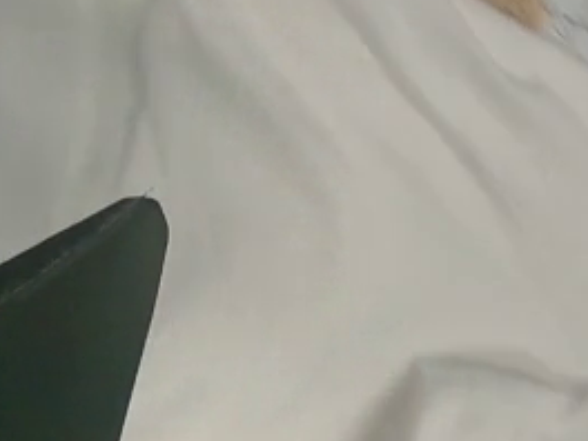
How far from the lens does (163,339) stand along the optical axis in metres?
0.280

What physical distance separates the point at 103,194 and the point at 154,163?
17 millimetres

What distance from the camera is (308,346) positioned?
29.3 cm

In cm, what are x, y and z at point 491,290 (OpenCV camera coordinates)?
(7.0, 2.5, 30.8)

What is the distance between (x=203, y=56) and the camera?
0.861ft

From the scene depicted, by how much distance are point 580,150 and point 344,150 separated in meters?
0.090

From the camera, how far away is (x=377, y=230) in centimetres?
29.1

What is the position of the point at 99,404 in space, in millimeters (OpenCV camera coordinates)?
(-26, 25, 129)

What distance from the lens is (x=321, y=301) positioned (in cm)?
29.1

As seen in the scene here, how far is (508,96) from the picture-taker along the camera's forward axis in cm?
29.3

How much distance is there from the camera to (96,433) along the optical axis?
129 mm

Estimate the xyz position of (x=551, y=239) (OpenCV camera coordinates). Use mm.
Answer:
(93, 7, 311)

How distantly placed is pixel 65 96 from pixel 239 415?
0.375 ft

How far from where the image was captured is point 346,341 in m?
0.297

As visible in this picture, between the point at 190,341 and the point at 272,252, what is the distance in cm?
3.7

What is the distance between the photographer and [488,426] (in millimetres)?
320

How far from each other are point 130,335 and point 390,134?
161 mm

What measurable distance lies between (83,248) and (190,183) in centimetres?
15.0
